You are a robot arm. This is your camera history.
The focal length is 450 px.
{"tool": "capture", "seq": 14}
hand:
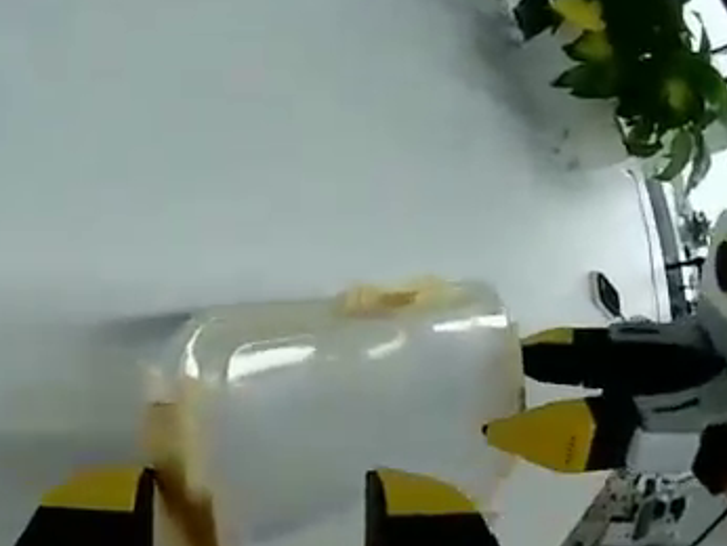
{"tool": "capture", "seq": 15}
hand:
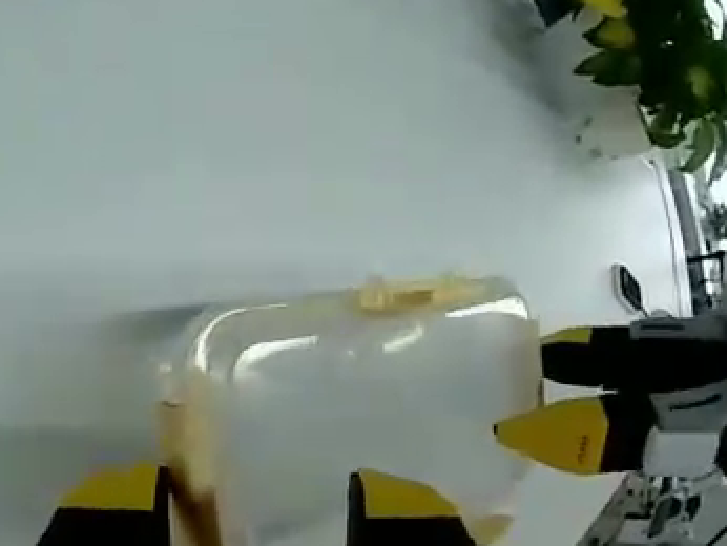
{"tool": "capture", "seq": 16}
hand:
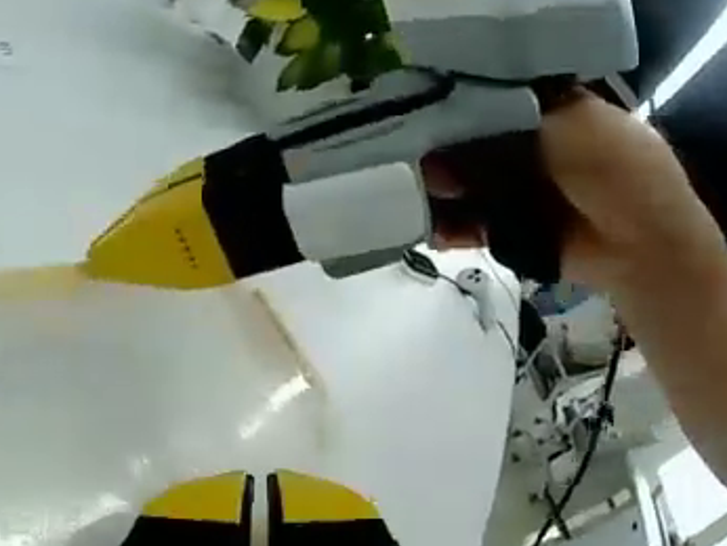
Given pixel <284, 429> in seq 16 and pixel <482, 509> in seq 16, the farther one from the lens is pixel <482, 509> in seq 16.
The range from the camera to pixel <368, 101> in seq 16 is 15 cm.
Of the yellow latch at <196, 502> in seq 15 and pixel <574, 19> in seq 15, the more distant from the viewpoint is pixel <574, 19> in seq 15.
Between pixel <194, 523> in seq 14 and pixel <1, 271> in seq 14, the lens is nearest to pixel <194, 523> in seq 14.
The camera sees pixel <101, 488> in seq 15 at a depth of 8 cm.
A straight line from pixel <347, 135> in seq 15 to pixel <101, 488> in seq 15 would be 23 cm long.
